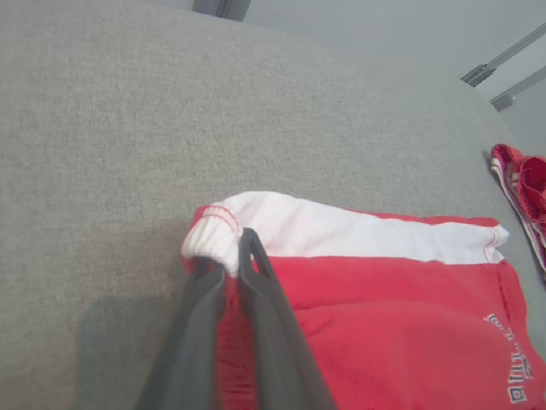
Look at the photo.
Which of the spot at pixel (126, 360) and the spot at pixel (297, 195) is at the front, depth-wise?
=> The spot at pixel (126, 360)
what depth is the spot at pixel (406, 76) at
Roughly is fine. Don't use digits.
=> Thirty-seven centimetres
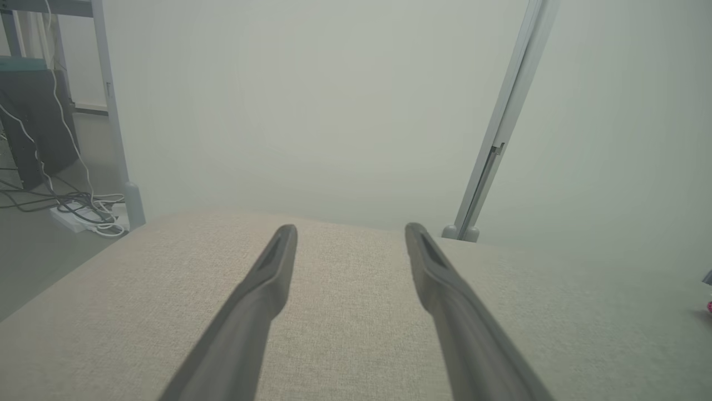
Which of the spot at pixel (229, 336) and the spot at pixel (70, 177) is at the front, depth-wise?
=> The spot at pixel (229, 336)
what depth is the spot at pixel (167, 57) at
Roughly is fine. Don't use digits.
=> Sixty-two centimetres
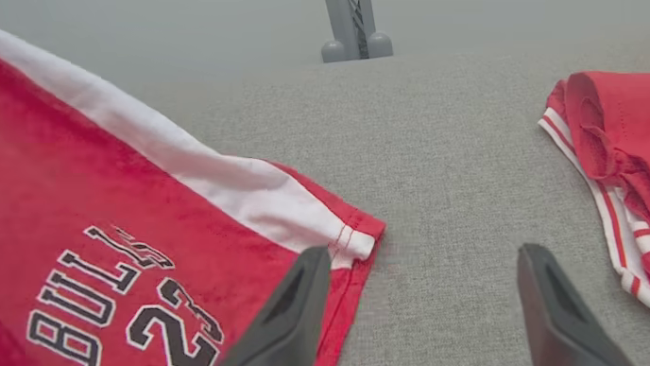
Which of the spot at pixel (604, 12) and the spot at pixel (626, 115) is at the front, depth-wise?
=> The spot at pixel (626, 115)
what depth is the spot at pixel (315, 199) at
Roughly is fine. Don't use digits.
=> Twenty-four centimetres
